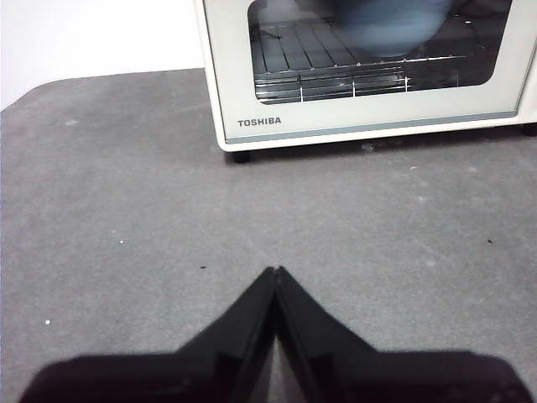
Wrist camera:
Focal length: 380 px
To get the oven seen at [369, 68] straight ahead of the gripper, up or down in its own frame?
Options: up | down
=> up
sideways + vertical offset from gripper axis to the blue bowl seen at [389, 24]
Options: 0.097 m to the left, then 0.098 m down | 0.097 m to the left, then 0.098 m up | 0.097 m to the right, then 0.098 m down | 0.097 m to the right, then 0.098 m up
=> 0.097 m to the right, then 0.098 m up
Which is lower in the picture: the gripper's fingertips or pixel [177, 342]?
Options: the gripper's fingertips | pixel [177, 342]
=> pixel [177, 342]
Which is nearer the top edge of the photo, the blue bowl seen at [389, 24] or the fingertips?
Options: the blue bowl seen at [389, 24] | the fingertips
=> the blue bowl seen at [389, 24]
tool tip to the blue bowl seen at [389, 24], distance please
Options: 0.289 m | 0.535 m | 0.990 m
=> 0.289 m
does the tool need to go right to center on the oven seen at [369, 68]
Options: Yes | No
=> Yes
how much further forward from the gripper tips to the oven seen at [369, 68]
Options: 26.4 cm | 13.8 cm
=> 26.4 cm
